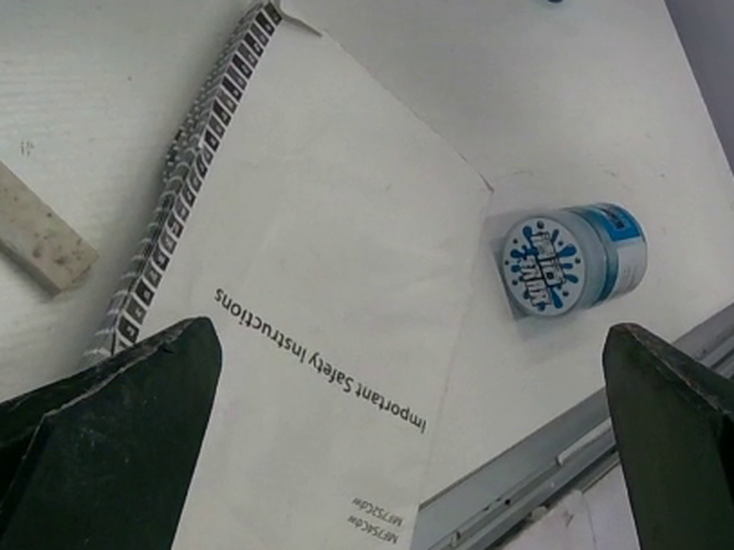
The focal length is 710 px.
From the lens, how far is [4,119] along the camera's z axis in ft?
0.925

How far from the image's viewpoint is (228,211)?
11.95 inches

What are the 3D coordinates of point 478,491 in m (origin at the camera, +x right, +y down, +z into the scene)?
(0.061, 0.117, 0.381)

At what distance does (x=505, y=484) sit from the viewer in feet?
1.293

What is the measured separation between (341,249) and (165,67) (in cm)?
11.6

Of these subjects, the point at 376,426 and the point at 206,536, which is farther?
the point at 376,426

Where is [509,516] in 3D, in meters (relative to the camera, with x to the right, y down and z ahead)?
(0.079, 0.134, 0.390)

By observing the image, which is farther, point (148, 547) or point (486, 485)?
point (486, 485)

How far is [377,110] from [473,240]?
0.315 ft

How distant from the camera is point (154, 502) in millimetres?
123

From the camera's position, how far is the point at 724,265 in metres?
0.626

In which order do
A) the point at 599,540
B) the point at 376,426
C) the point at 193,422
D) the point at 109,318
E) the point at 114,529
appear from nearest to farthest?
the point at 114,529
the point at 193,422
the point at 109,318
the point at 376,426
the point at 599,540

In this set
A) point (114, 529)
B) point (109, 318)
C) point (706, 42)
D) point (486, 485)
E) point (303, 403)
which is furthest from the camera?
point (706, 42)

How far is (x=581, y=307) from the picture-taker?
40.5cm

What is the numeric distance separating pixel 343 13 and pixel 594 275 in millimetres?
209

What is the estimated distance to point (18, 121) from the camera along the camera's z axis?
285 millimetres

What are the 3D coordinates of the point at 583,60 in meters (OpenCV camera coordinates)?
(0.179, -0.177, 0.565)

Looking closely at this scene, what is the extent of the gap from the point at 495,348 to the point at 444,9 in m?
0.230

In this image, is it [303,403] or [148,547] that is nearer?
[148,547]

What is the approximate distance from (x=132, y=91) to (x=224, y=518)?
18.4 cm

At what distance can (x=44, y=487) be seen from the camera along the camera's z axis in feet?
0.296

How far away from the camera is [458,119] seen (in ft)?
1.466

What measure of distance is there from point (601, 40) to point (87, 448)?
1.948 ft
